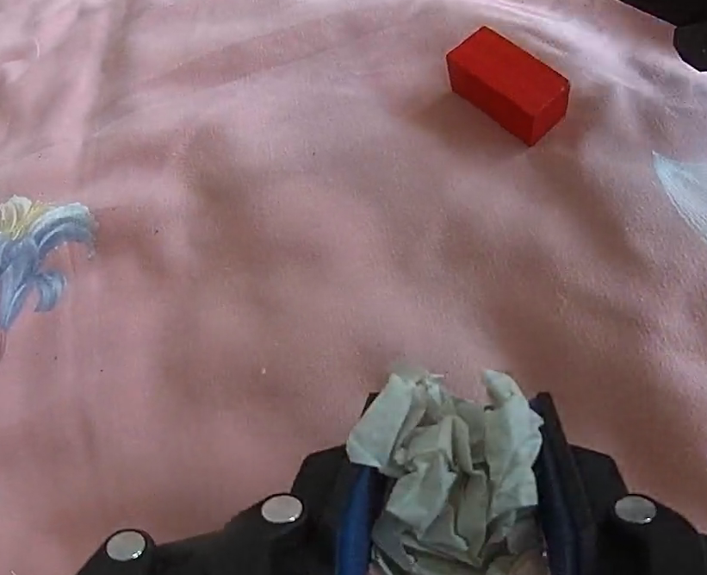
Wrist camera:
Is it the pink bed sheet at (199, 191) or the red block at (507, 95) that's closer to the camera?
red block
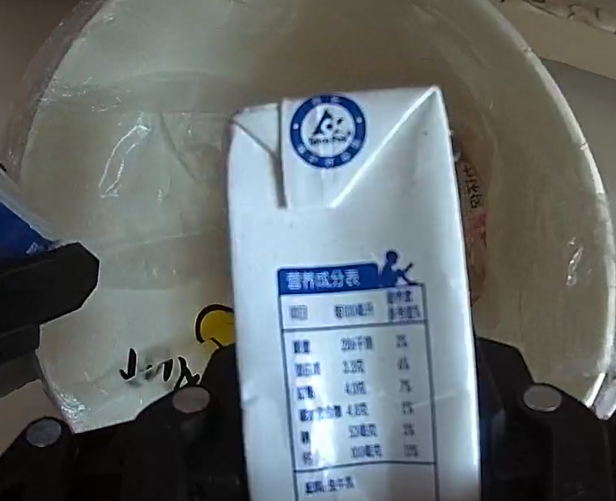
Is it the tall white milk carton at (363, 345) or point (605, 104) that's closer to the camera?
tall white milk carton at (363, 345)
